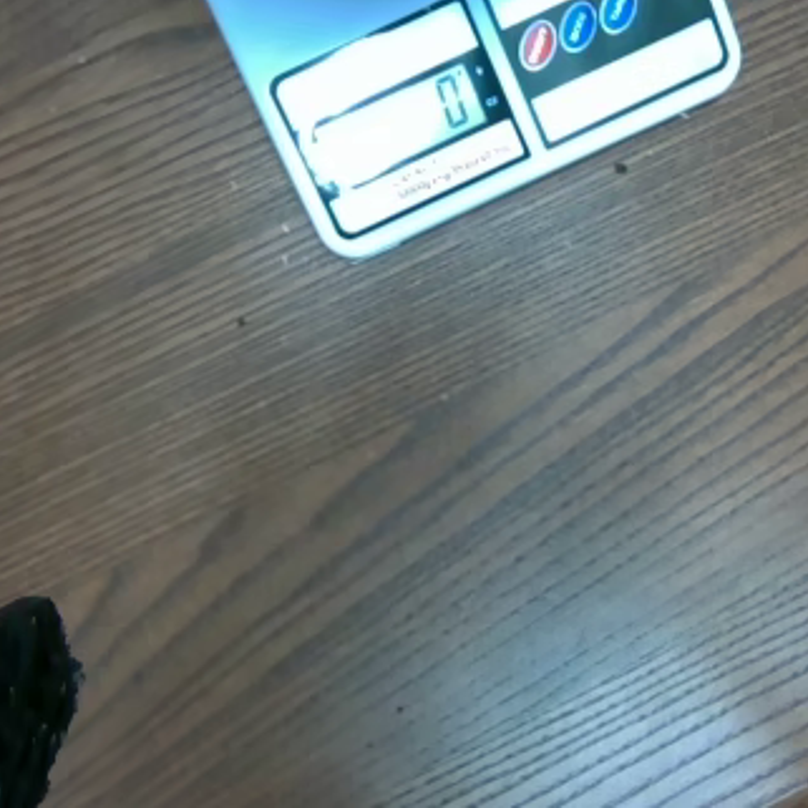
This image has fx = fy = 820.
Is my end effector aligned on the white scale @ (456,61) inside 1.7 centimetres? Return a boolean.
False
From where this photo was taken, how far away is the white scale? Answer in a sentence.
The distance between the camera and the white scale comes out to 26 centimetres.
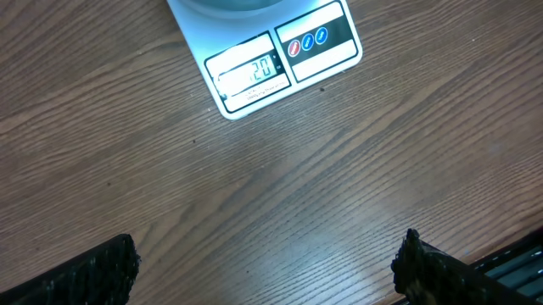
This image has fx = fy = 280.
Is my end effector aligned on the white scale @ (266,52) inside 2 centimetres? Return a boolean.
False
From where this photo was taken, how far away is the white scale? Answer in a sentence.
The distance between the camera and the white scale comes out to 26 centimetres.
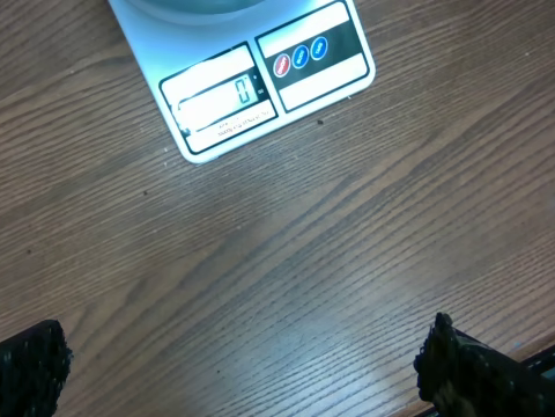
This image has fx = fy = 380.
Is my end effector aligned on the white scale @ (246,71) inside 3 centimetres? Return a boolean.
False
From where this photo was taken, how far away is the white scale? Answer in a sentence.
The distance between the camera and the white scale comes out to 26 centimetres.
